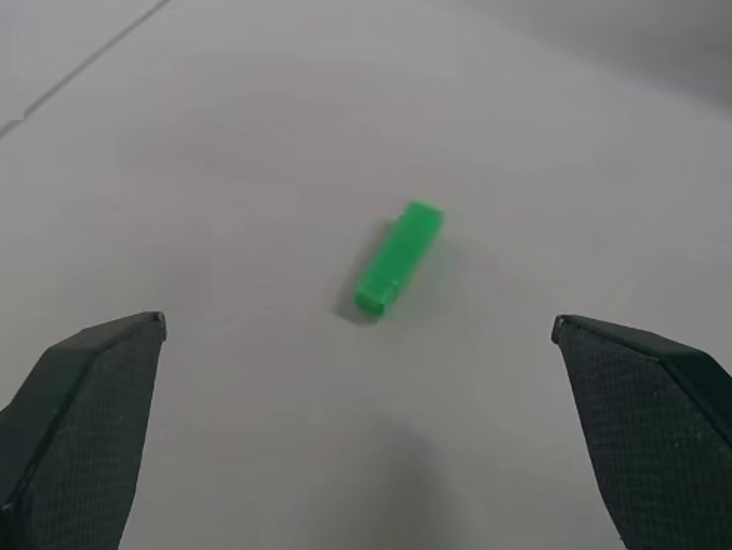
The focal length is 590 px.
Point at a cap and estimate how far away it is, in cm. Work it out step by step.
Location: (396, 258)
Endpoints: (377, 246), (415, 270)
Size in the image = √((415 − 377)² + (270 − 246)²) = 45 px
True size ≈ 1.2 cm
Depth = focal length × true size / size in the image = 590 × 1.2 / 45 = 15.7 cm
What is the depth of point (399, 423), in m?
0.135
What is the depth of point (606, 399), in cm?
8.5
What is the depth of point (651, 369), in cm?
7.5
